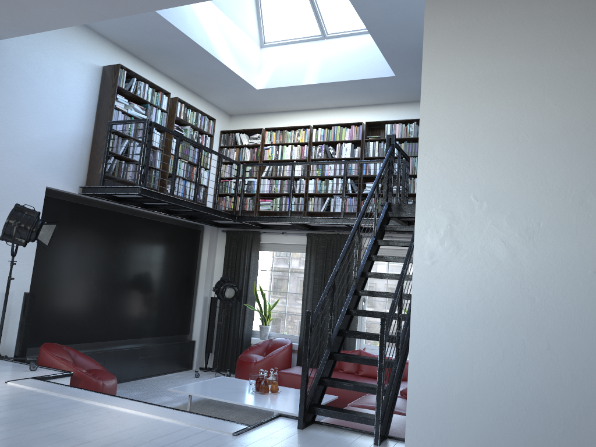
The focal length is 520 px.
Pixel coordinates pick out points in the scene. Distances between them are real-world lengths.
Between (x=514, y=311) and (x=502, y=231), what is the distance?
45cm

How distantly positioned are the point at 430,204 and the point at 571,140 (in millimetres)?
844

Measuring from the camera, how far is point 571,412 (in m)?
2.65

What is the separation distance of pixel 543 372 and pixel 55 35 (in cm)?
606

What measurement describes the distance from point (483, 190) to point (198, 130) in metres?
6.02

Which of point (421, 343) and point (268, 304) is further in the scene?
point (268, 304)

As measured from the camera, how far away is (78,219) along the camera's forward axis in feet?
21.5

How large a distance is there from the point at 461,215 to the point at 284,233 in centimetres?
567

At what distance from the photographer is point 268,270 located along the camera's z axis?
28.9 ft

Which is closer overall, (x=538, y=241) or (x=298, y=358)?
(x=538, y=241)

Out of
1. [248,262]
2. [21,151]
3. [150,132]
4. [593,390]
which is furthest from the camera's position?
[248,262]

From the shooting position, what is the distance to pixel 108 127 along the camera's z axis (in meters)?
6.41

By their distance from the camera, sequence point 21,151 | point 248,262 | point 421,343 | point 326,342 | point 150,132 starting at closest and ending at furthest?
1. point 421,343
2. point 21,151
3. point 150,132
4. point 326,342
5. point 248,262

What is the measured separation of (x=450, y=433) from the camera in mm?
2861

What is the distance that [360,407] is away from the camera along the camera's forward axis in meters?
5.36

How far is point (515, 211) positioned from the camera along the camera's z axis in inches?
115

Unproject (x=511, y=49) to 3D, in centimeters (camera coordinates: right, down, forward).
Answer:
(128, -92, 310)

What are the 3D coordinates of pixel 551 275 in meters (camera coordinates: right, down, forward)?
(1.37, 0.39, 2.79)

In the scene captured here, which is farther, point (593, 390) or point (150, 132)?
point (150, 132)

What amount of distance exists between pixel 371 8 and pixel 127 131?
11.4 ft

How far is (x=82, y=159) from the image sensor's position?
6.45 meters

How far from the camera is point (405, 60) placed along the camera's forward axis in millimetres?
6711

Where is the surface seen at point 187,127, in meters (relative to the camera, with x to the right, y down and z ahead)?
(-1.71, -1.16, 7.98)
